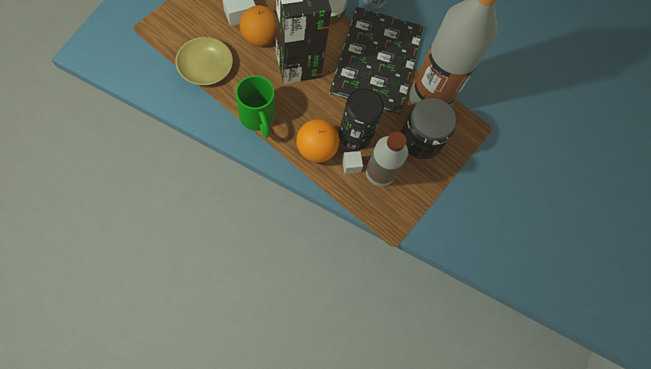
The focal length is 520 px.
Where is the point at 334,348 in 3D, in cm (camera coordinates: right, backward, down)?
(2.8, -163.7, 52.0)

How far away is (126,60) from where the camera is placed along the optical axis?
3.327 ft

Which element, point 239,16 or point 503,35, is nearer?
point 239,16

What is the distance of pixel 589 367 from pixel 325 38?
4.690ft

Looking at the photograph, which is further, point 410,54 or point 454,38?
point 410,54

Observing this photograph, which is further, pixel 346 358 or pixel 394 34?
pixel 346 358

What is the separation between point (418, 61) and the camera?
42.34 inches

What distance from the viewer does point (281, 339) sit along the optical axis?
163.2cm

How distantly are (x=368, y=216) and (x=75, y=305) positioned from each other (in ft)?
3.71

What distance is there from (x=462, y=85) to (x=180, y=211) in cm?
112.9

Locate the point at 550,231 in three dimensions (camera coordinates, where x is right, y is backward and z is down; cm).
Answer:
(42.2, -97.0, 8.9)

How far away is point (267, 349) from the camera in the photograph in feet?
5.31

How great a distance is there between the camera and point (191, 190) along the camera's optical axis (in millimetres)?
1774

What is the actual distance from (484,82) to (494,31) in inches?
10.51

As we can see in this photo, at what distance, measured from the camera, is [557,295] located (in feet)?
3.05

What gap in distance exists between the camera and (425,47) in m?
1.09

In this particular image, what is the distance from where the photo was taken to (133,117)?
1848 mm
